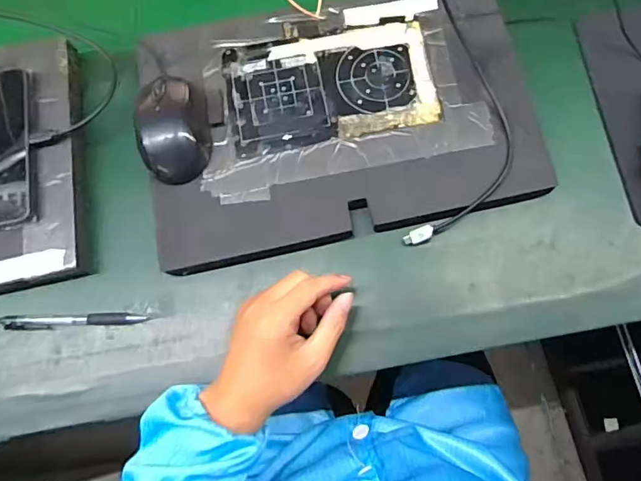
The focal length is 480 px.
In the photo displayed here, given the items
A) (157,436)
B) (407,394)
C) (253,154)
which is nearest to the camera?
(157,436)

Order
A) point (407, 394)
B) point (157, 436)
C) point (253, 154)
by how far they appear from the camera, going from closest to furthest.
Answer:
point (157, 436), point (253, 154), point (407, 394)

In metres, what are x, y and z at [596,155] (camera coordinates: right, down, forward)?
(0.285, -0.088, 0.470)

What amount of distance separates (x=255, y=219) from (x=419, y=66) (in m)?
0.231

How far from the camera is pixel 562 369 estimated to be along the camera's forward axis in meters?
0.888

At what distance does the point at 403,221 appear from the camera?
0.462 metres

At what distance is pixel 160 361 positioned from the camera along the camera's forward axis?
0.471 meters

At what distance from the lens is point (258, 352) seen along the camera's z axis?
39.6 centimetres

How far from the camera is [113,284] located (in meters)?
0.495

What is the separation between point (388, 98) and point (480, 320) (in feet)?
0.782

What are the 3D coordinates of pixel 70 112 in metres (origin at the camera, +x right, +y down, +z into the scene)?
(-0.257, -0.134, 0.524)

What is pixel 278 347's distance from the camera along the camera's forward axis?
39.3cm

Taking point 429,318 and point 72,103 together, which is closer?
point 429,318

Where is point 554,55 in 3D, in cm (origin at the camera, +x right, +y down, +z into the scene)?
(25.1, -19.9, 48.7)

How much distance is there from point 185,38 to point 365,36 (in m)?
0.192

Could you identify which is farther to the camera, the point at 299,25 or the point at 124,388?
the point at 299,25

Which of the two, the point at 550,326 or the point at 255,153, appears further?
the point at 255,153

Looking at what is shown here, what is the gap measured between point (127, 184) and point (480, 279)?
371 millimetres

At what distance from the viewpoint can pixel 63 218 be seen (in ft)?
1.616

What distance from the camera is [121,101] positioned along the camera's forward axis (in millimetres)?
525

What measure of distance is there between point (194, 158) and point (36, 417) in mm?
270

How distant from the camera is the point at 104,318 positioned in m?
0.482

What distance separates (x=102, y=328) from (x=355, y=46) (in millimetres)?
375
